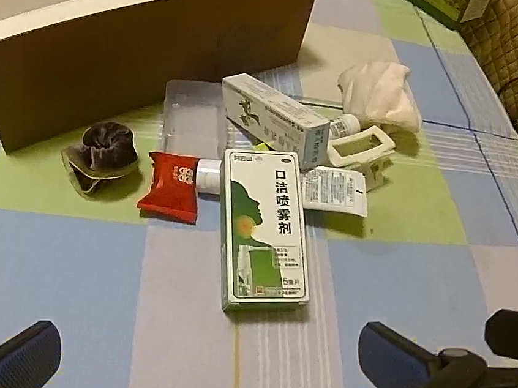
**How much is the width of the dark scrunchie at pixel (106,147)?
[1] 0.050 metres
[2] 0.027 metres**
1

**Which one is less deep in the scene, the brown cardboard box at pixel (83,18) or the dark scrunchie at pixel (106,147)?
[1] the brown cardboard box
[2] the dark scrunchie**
1

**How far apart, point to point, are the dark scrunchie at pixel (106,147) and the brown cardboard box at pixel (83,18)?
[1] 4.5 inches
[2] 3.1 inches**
1

